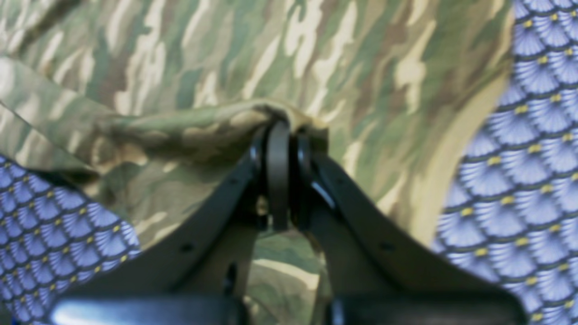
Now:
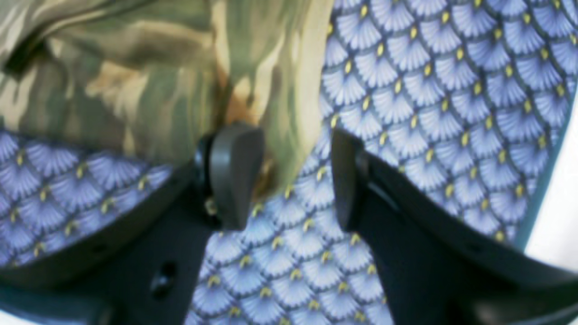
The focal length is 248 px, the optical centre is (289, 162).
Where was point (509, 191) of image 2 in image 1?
out of view
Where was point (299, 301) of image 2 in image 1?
out of view
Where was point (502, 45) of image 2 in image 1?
out of view
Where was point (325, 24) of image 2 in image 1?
[447, 169]
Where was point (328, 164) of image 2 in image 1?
hidden
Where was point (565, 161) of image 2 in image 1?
out of view
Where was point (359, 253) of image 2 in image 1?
out of view
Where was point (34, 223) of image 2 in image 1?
hidden
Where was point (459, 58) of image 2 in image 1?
out of view
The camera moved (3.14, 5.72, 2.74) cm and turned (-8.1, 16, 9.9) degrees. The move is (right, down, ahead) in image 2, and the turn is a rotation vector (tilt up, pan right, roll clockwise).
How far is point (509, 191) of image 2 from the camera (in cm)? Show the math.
Match in image 1: out of view, so can't triangulate
Depth by eye: about 20.1 cm
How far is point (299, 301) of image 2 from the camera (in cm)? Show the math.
Match in image 1: out of view, so can't triangulate
Depth by eye: about 19.1 cm
